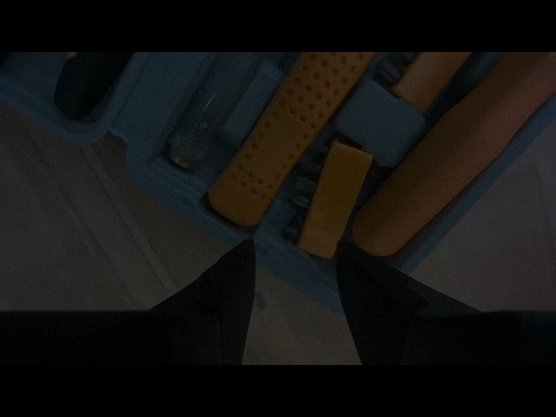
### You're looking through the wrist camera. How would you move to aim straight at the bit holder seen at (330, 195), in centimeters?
Adjust 1.0 cm right and 2.0 cm up.

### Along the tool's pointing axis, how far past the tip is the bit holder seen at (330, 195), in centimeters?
Approx. 1.3 cm.

